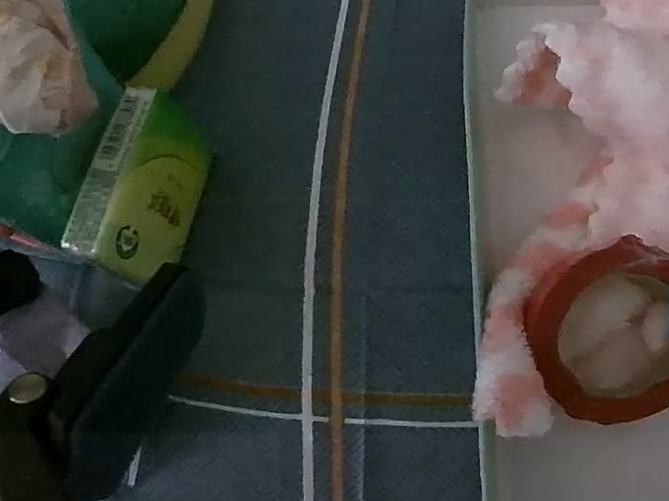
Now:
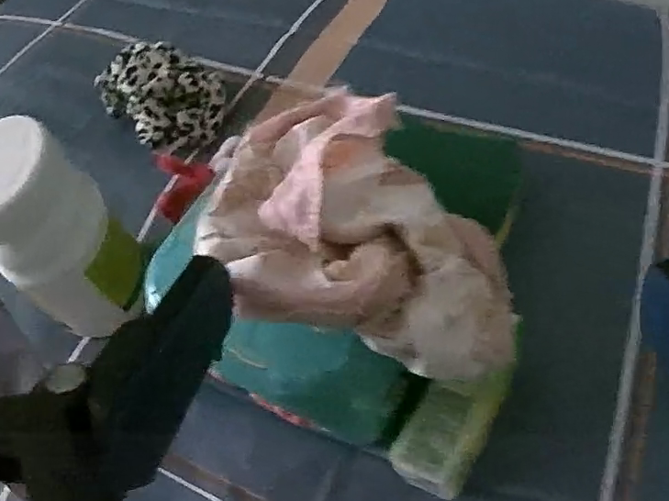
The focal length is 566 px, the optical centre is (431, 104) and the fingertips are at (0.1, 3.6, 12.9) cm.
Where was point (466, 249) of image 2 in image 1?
[43, 15]
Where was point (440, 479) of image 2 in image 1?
[94, 251]
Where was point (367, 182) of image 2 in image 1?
out of view
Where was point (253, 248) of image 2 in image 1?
out of view
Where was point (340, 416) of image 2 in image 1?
[29, 214]
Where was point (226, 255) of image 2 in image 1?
out of view
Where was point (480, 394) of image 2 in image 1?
[123, 166]
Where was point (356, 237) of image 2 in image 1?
out of view
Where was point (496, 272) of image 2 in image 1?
[68, 31]
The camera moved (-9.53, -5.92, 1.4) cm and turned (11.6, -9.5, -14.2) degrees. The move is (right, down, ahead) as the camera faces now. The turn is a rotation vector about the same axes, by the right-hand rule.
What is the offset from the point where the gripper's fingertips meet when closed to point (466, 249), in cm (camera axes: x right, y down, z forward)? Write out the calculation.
Same point in image 1: (43, 15)
Lens distortion: too large to triangulate
Depth by eye ≈ 14.2 cm
Right of the camera = (x - centre x) * depth / focal length = (466 - 431) * 14.2 / 566 = 0.9 cm
Down from the camera = (y - centre y) * depth / focal length = (249 - 104) * 14.2 / 566 = 3.6 cm
From the fingertips = (right, down, depth) - fingertips = (0.9, 3.6, 14.2) - (0.1, 3.6, 12.9) = (0.8, 0.0, 1.3) cm
Between the fingers? maybe
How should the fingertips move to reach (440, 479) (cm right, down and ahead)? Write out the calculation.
Same point in image 1: (94, 251)
Lens distortion: too large to triangulate
Depth by eye ≈ 14.3 cm
Right of the camera ≈ 0.3 cm
Down from the camera ≈ 11.3 cm
From the fingertips = (right, down, depth) - fingertips = (0.3, 11.3, 14.3) - (0.1, 3.6, 12.9) = (0.2, 7.7, 1.4) cm
Between the fingers? no
